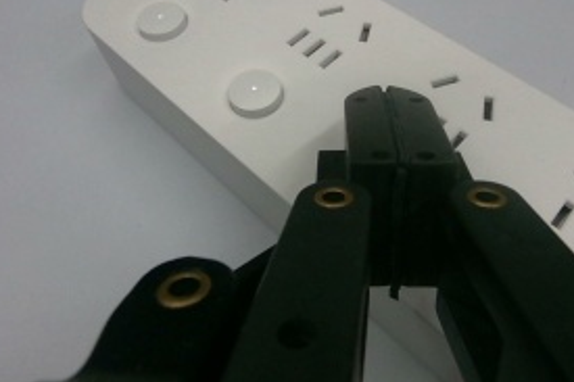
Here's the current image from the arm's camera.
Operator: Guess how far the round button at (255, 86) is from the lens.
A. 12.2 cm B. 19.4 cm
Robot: A
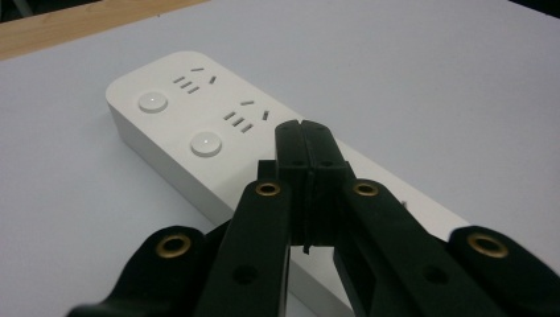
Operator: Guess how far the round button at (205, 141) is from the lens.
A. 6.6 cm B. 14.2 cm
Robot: B
